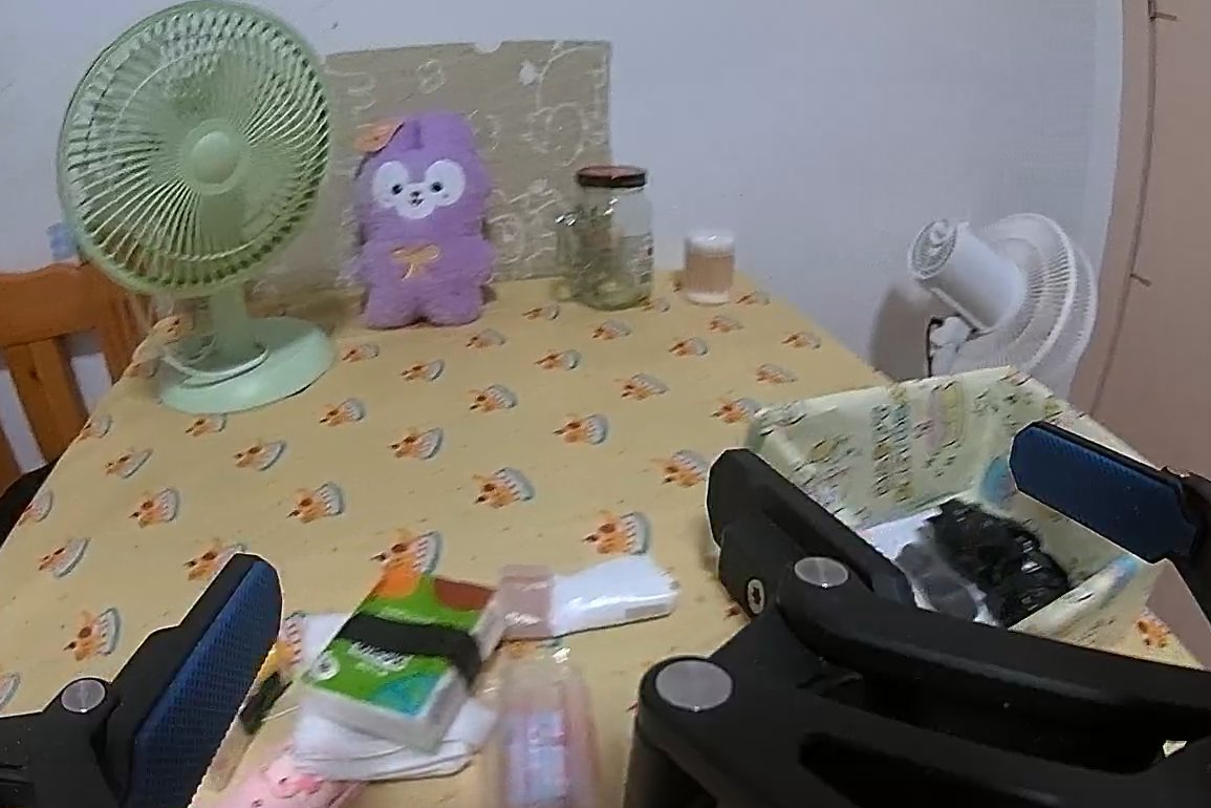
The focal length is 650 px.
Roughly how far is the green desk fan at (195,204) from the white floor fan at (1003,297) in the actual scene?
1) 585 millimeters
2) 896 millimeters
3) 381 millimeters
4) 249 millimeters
2
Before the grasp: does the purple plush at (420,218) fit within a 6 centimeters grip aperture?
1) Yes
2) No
2
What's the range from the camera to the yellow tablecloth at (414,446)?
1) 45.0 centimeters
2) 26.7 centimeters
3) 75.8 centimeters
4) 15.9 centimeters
1
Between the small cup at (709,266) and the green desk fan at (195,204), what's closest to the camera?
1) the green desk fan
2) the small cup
1
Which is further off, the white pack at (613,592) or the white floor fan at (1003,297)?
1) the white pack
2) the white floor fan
2
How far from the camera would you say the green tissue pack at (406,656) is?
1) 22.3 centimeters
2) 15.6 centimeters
1
